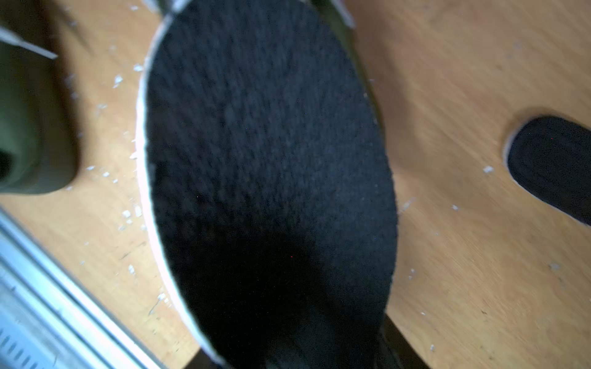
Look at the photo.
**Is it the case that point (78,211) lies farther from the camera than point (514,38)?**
yes

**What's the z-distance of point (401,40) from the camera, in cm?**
19.6 cm

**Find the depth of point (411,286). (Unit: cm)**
21.0 cm

